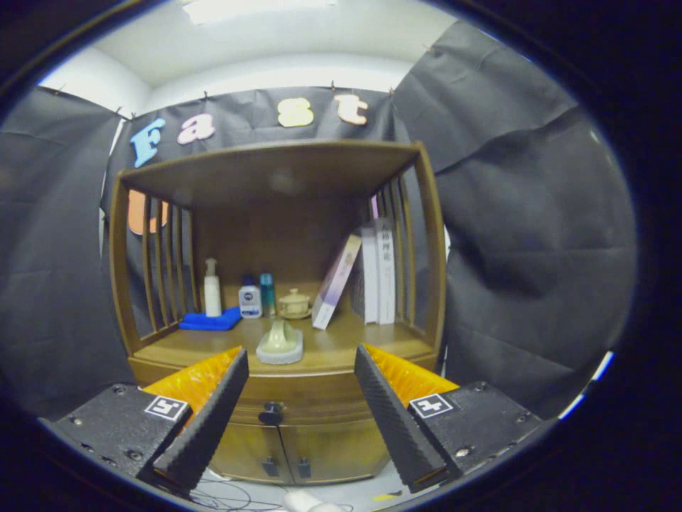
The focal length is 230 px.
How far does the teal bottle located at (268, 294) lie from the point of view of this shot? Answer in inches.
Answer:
23 in
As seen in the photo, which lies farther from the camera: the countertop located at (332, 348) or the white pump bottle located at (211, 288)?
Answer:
the white pump bottle
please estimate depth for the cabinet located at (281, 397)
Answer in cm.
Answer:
28 cm
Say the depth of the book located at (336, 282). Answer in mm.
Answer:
487 mm
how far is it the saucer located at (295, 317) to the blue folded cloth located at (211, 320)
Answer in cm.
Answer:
21 cm
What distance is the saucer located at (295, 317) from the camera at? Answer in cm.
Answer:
56 cm
